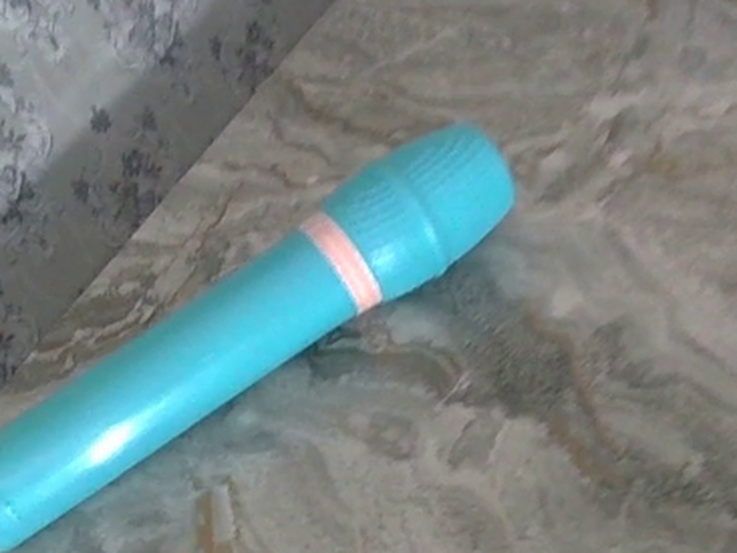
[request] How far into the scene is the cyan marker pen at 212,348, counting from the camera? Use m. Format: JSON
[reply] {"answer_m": 0.253}
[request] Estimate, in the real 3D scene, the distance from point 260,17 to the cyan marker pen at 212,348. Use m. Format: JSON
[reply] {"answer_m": 0.281}
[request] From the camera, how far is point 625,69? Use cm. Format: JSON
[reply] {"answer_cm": 34.7}
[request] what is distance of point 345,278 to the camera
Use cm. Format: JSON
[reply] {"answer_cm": 25.7}
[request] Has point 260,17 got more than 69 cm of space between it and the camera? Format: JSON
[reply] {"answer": false}
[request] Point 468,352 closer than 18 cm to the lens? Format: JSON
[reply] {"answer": false}
